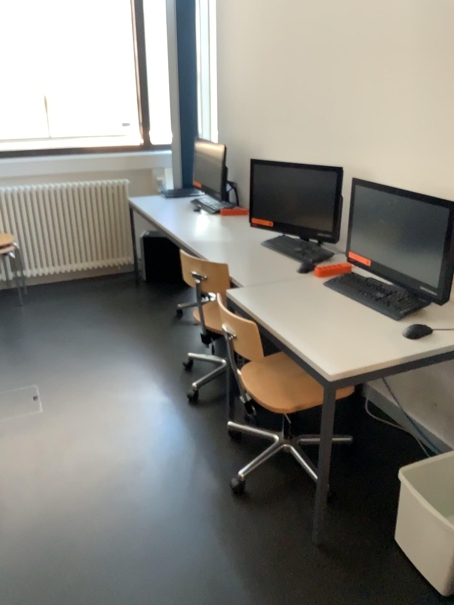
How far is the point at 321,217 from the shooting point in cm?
270

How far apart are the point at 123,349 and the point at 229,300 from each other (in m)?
1.32

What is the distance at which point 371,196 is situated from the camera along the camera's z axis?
2.14 meters

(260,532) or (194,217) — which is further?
(194,217)

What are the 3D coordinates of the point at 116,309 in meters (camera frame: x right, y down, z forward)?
(-0.84, 0.10, 3.85)

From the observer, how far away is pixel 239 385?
232 cm

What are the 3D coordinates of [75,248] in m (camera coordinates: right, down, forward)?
(-1.30, -0.41, 4.37)

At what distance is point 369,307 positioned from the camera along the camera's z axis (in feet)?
6.86

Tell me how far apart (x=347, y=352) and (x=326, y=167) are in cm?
132

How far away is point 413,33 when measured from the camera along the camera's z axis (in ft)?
6.83

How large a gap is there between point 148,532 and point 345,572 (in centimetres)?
73

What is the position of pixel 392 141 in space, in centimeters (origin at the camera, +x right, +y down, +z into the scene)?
(75, -70, 229)

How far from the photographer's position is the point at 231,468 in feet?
7.38

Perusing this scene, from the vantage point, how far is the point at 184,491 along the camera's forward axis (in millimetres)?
2113

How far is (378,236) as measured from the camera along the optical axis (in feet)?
7.04

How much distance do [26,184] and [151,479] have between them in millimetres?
2825

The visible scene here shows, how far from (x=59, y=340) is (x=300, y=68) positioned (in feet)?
7.43

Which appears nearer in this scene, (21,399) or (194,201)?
(21,399)

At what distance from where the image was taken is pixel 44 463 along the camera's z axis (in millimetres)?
2281

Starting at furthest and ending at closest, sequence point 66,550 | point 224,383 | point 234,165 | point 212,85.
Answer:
1. point 212,85
2. point 234,165
3. point 224,383
4. point 66,550

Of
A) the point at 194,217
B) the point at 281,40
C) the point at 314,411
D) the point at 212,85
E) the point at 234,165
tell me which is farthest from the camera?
the point at 212,85

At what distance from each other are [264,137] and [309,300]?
1613 millimetres

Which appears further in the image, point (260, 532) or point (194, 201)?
point (194, 201)
